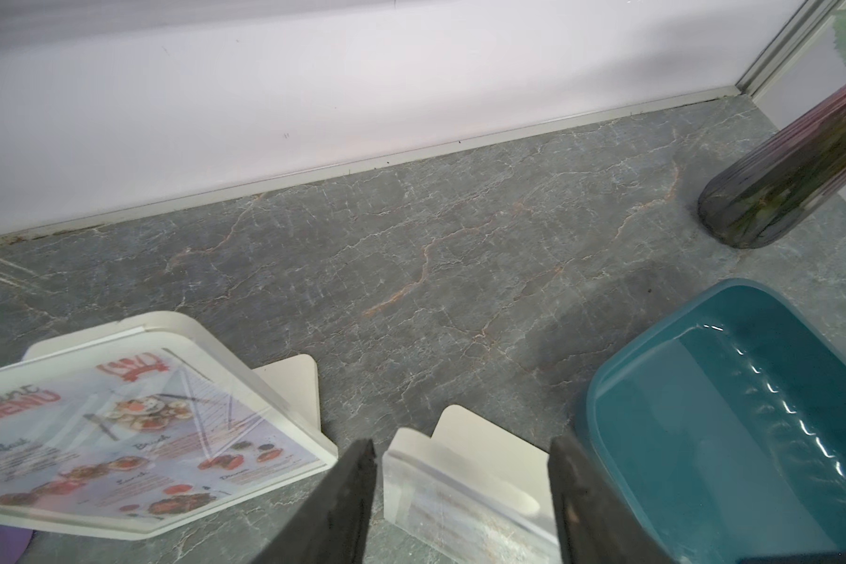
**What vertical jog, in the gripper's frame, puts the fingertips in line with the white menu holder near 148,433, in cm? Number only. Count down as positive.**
6.1

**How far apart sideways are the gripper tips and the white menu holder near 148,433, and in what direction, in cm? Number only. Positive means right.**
-16.8

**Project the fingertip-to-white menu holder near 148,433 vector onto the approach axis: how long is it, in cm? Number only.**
5.6

